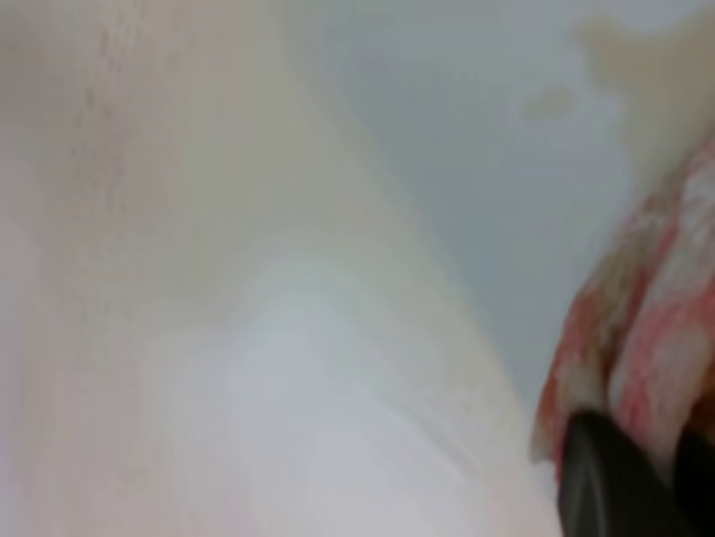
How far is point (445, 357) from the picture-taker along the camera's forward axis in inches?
5.60

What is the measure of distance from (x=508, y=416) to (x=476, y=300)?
24mm

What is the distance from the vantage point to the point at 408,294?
14.5 cm

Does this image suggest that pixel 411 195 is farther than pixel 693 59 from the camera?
Yes

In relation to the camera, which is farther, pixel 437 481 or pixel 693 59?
pixel 437 481

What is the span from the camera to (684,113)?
11.3 cm

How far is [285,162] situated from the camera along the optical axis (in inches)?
6.23

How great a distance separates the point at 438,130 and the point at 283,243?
0.05m

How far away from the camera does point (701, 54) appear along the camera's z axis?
0.11 m

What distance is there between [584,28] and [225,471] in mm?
135

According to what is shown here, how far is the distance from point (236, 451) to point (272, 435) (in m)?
0.01

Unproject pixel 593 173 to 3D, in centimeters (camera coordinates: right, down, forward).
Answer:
(4.4, -2.0, 12.2)

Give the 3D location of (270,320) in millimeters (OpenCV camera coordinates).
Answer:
(-18, 8, 167)

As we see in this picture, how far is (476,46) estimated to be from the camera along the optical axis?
0.428 feet

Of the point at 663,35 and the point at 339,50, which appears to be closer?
the point at 663,35

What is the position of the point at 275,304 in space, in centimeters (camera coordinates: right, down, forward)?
(-1.7, 0.4, 16.5)

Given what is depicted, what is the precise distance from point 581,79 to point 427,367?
6.4 cm

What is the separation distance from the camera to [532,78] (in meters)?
0.12

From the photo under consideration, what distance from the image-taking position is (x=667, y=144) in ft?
0.37

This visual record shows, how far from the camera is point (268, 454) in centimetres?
17.3

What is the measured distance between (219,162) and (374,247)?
0.05m
